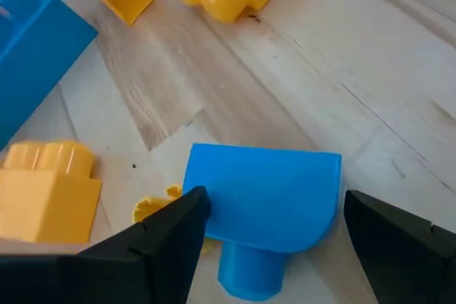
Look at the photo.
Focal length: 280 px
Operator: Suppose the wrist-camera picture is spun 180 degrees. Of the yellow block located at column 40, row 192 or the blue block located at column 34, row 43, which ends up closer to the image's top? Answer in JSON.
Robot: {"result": "the yellow block"}
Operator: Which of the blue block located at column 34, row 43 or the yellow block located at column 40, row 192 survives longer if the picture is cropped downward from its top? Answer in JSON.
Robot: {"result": "the yellow block"}
